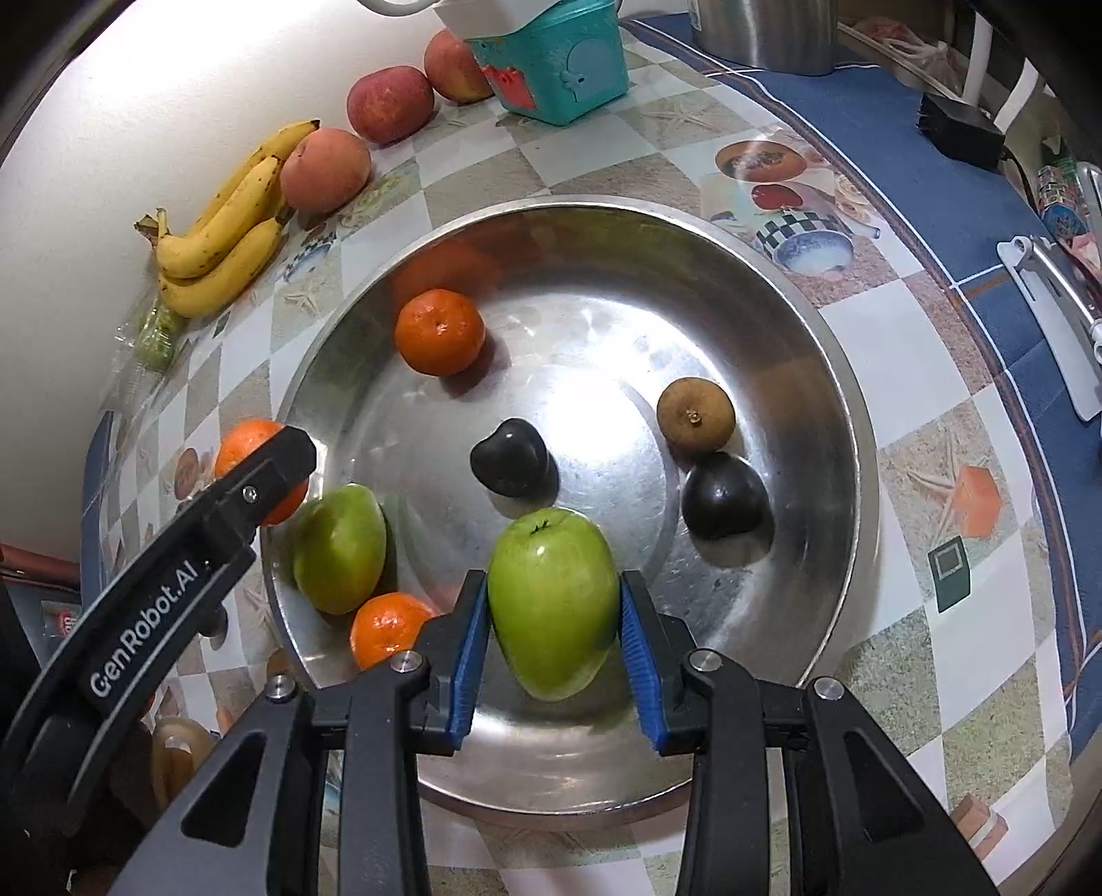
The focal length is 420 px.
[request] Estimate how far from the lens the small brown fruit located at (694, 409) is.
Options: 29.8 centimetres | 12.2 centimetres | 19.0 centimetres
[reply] 12.2 centimetres
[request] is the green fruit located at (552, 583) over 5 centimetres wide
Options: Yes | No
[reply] No
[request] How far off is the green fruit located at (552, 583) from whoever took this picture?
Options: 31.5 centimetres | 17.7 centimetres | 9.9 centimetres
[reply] 9.9 centimetres
